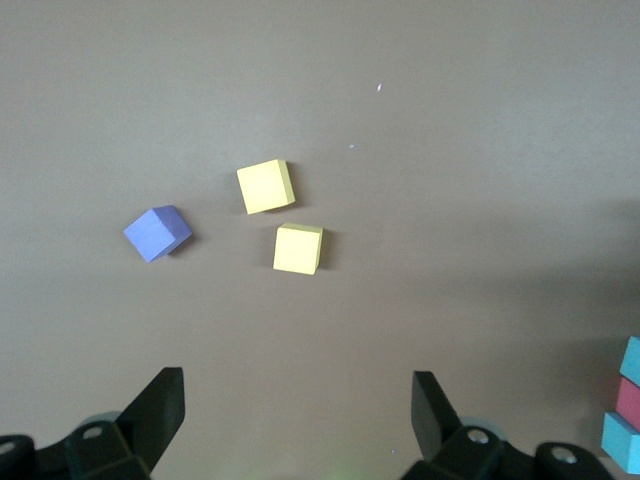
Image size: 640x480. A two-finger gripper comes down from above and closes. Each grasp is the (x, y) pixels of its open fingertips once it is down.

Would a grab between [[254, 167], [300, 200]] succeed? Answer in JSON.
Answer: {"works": false, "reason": "finger_hits_object"}

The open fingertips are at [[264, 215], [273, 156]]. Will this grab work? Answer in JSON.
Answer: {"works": true}

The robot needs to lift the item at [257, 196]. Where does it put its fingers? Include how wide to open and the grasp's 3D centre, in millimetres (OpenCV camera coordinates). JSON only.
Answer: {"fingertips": [[252, 162], [283, 210]], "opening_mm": 83, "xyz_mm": [-80, -85, 570]}

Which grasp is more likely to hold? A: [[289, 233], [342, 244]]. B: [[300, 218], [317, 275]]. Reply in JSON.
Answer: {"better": "B", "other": "finger_hits_object"}

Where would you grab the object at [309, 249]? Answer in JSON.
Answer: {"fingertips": [[273, 242], [326, 251]]}

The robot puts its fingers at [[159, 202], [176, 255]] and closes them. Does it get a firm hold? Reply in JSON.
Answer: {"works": true}

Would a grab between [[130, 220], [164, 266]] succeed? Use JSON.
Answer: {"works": true}

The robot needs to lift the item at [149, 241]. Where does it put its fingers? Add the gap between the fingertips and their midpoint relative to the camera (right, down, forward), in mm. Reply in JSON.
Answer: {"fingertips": [[151, 205], [182, 249]], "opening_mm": 82, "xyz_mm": [-241, -25, 597]}

